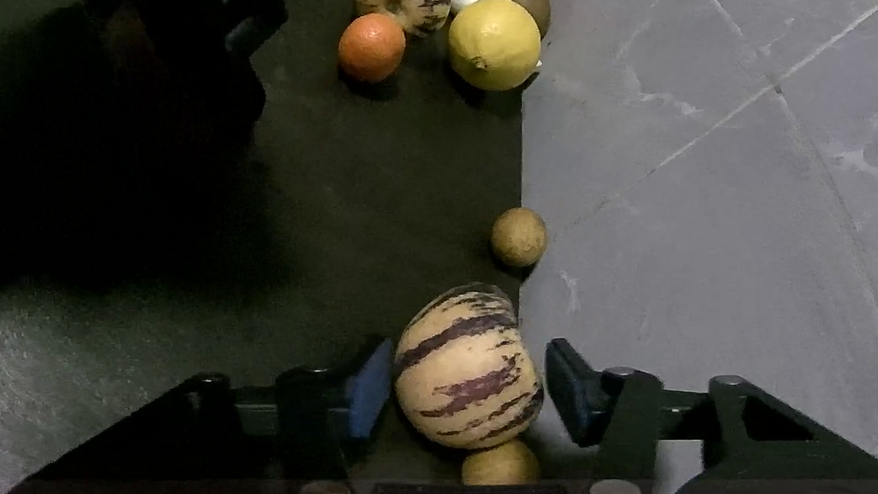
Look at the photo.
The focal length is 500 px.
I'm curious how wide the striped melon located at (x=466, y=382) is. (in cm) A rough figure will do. It measures about 4 centimeters.
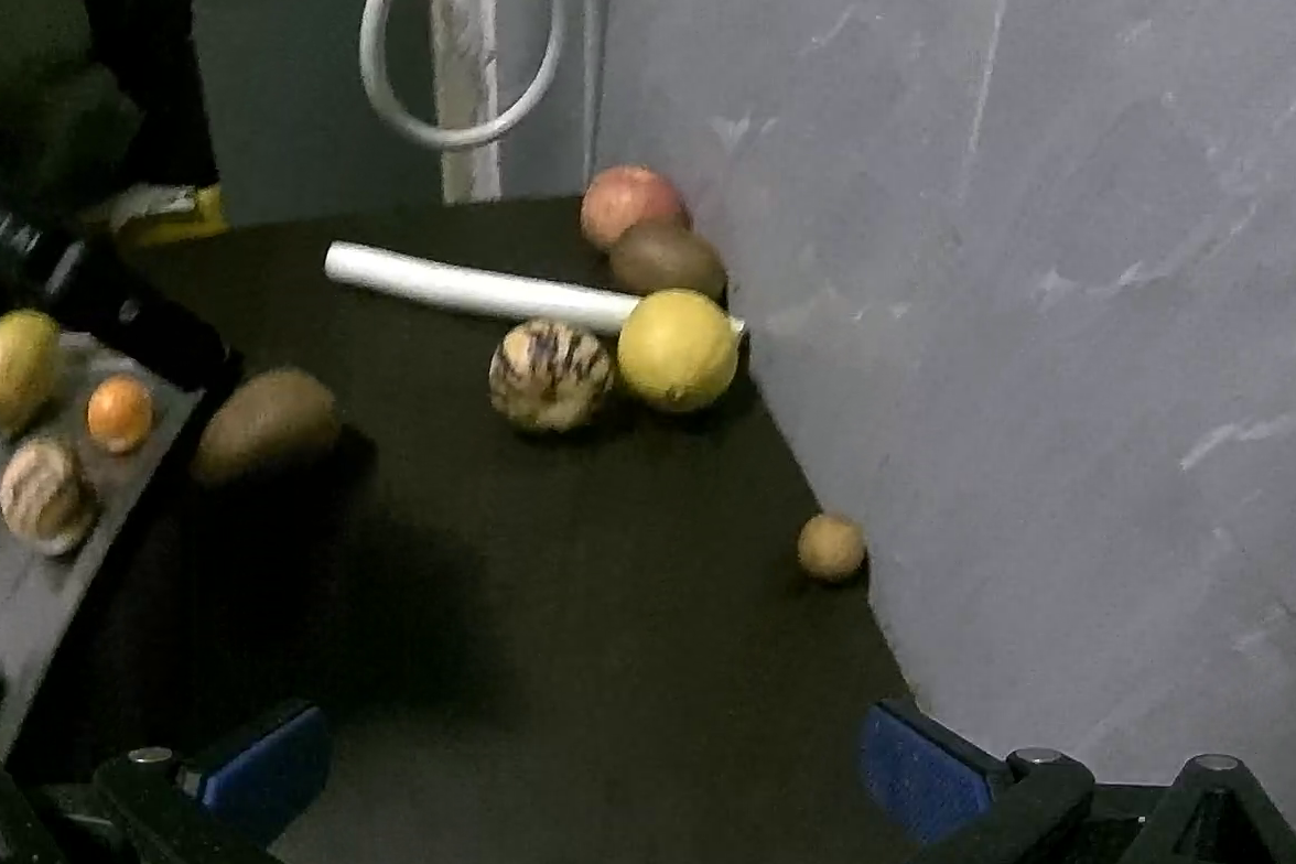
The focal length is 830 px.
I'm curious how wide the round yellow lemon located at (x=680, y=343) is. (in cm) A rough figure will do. It measures about 5 centimeters.
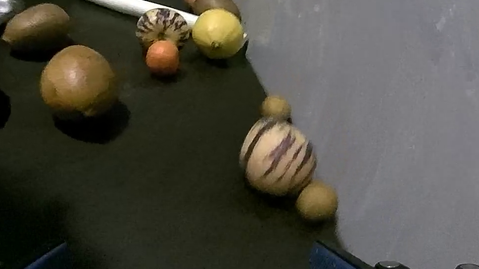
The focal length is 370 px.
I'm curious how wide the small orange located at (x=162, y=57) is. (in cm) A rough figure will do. It measures about 3 centimeters.
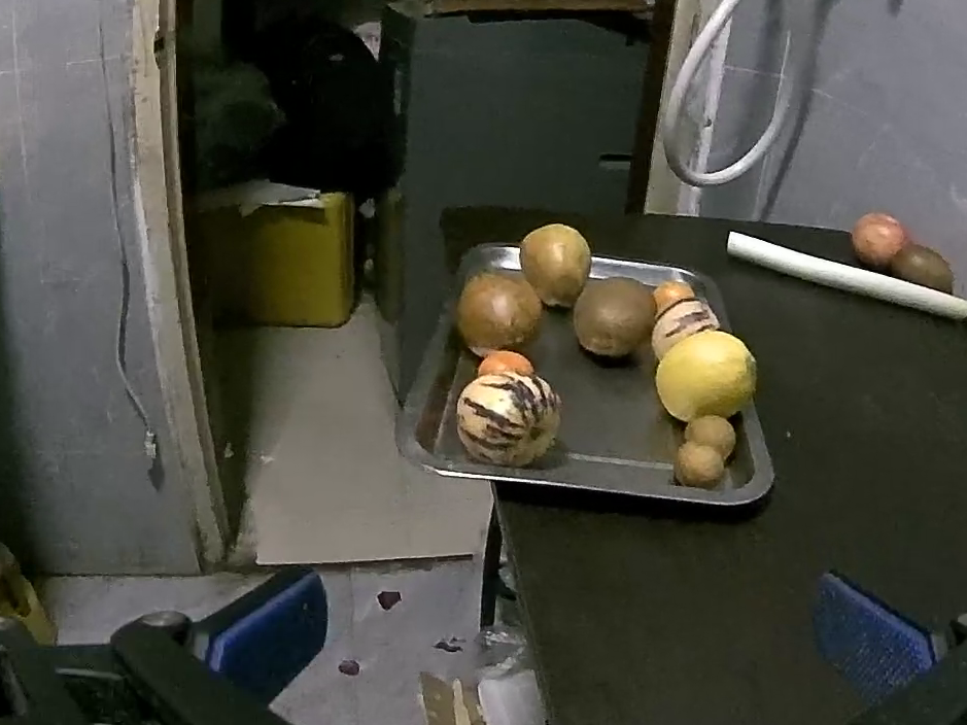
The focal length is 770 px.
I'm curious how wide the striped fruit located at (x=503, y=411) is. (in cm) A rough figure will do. It measures about 5 centimeters.
